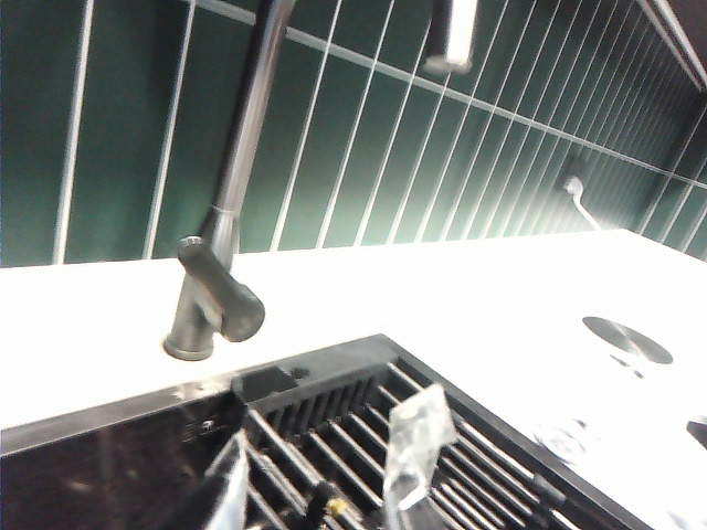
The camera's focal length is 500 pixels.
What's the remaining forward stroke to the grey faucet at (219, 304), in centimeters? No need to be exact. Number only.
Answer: 25
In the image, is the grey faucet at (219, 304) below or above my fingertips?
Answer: above
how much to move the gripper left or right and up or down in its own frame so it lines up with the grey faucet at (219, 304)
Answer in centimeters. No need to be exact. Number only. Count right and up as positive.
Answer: [-10, -13]
